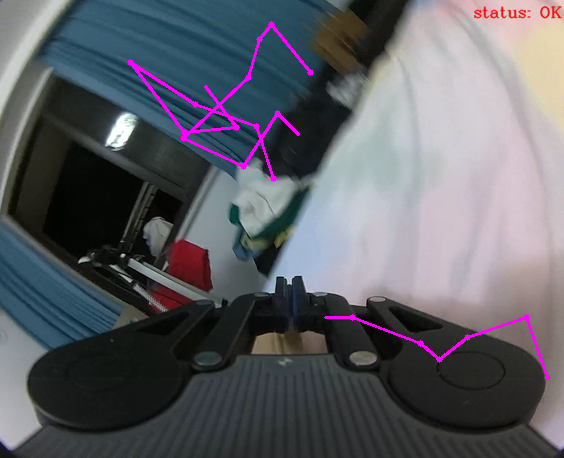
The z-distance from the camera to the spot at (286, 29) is 1.31 m.
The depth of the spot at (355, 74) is 1.22 m.
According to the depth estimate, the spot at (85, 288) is 1.36 m from the camera.
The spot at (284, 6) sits 1.27 m from the camera.
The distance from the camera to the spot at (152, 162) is 1.49 m.
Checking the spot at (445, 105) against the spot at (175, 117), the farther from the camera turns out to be the spot at (175, 117).
